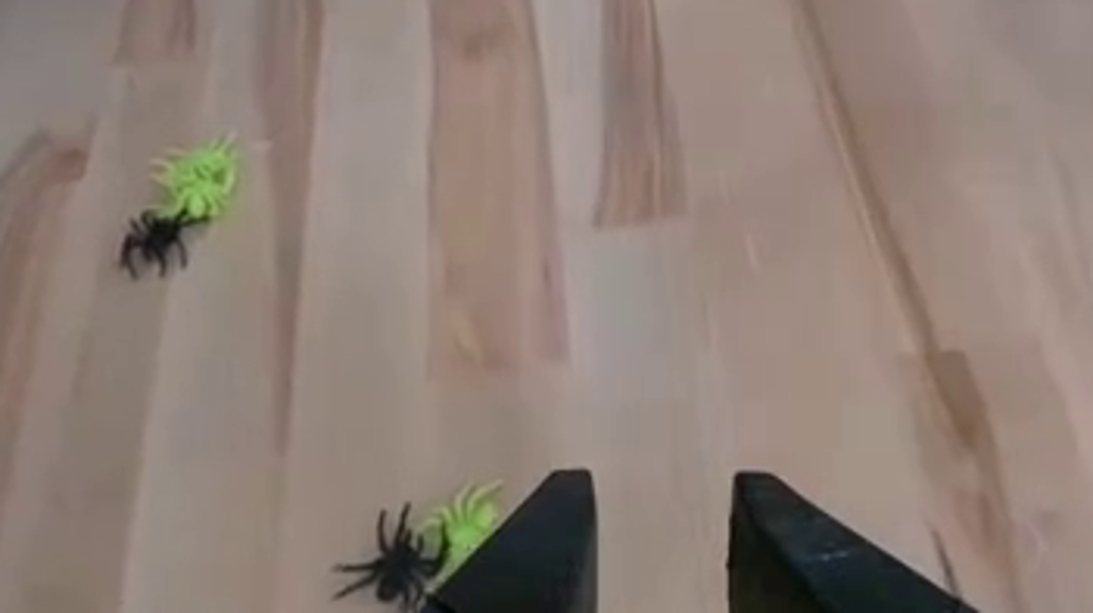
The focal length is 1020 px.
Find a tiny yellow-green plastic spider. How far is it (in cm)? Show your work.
Position in the image: (200, 172)
Endpoints: (157, 180), (238, 180)
Size in pixels = 238 - 157 = 81 px
Physical size ≈ 3.1 cm
Depth = focal length × physical size / size in pixels = 1020 × 3.1 / 81 = 39.0 cm
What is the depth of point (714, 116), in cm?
34.3
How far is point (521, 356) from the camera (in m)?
0.303
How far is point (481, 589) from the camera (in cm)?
7.7
